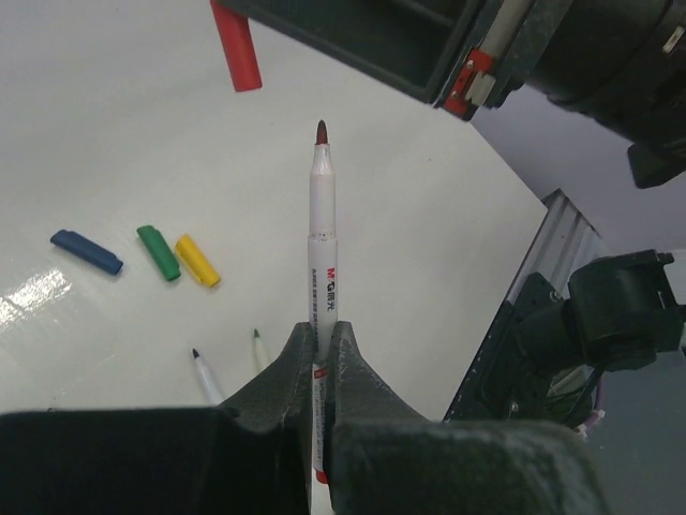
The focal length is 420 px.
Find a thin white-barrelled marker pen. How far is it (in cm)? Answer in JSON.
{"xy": [323, 230], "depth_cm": 13.1}
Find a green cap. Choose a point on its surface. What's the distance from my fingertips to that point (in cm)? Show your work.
Where the fingertips would meet: pixel (325, 331), depth ≈ 14.8 cm
Green cap: pixel (159, 252), depth ≈ 28.5 cm
Ahead = object depth - fingertip depth = 28.5 - 14.8 = 13.7 cm
Right of the fingertips ≈ -12.2 cm
Down from the fingertips ≈ -3.1 cm
Total distance = √(ahead² + right² + down²) = √(13.7² + (-12.2)² + (-3.1)²) = 18.6 cm
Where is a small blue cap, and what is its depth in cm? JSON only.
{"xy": [87, 252], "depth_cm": 26.2}
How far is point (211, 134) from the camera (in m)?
0.359
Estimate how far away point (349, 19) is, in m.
0.136
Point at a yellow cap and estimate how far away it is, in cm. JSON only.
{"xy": [198, 261], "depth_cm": 29.6}
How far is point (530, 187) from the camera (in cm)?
65.2
